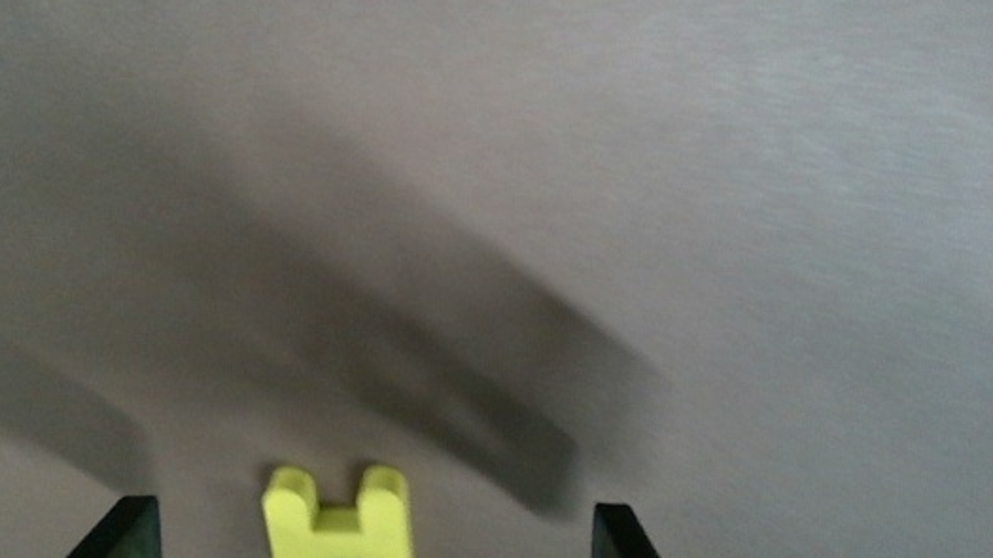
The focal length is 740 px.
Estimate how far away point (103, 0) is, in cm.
12.1
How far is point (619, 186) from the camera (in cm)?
12.9
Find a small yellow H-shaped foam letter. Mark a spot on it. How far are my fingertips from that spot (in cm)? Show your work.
Where the fingertips would meet: at (377, 538), depth ≈ 16.4 cm
Small yellow H-shaped foam letter: at (314, 538), depth ≈ 15.7 cm
Forward = object depth - fingertip depth = 15.7 - 16.4 = -0.7 cm
Right of the fingertips ≈ -1.3 cm
Down from the fingertips ≈ -0.3 cm
Total distance = √(forward² + right² + down²) = √((-0.7)² + (-1.3)² + (-0.3)²) = 1.5 cm
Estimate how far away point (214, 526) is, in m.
0.166
